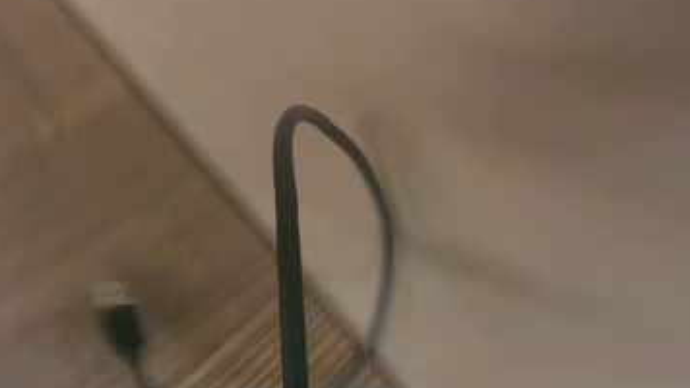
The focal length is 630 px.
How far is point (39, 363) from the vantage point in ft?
0.784

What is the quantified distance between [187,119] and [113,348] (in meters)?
0.105

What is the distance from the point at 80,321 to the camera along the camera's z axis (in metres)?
0.250

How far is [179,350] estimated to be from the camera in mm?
258

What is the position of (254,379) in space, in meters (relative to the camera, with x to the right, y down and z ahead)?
(-0.039, 0.078, 0.264)

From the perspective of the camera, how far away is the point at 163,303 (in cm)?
26.3

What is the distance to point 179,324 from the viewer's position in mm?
262

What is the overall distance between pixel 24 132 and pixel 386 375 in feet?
0.638

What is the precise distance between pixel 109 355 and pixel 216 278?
55 millimetres

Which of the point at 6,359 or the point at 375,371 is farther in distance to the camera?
the point at 375,371

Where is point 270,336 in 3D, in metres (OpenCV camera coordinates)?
(-0.033, 0.062, 0.272)

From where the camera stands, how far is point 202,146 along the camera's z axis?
286 millimetres

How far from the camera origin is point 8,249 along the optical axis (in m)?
0.250

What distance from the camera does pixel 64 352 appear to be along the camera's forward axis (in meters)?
0.243

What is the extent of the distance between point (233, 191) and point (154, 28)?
0.262 feet

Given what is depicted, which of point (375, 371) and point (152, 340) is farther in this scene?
point (375, 371)

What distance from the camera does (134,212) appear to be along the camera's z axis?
0.273 meters

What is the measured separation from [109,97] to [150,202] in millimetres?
55

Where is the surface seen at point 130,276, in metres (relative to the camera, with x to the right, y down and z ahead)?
(-0.092, 0.035, 0.262)

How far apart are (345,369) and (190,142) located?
125 millimetres

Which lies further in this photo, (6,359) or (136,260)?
(136,260)
